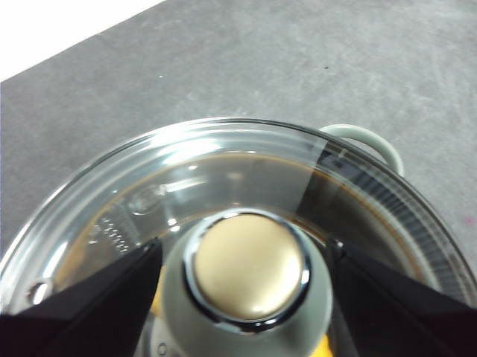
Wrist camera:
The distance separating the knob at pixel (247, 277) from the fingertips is 1.6 centimetres.
